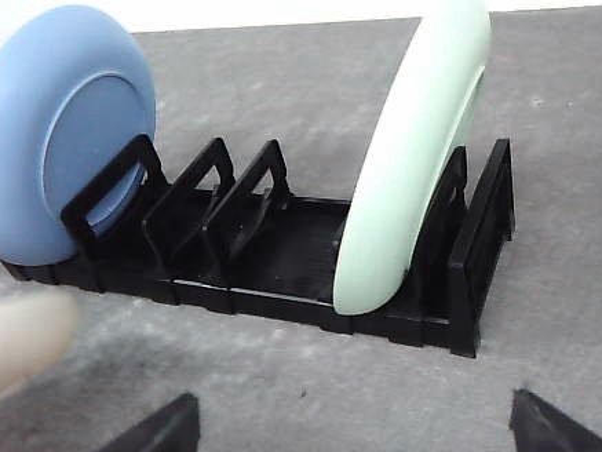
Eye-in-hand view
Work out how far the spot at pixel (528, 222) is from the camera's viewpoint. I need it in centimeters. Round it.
It's roughly 43 cm from the lens.

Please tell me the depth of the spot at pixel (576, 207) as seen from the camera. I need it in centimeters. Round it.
Maybe 43 cm.

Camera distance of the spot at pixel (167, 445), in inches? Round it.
About 4 in.

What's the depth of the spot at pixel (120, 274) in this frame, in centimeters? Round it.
Estimated at 48 cm.

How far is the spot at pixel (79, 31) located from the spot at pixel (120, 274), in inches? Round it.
About 7 in, straight-line.

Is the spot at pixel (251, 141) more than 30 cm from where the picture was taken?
yep

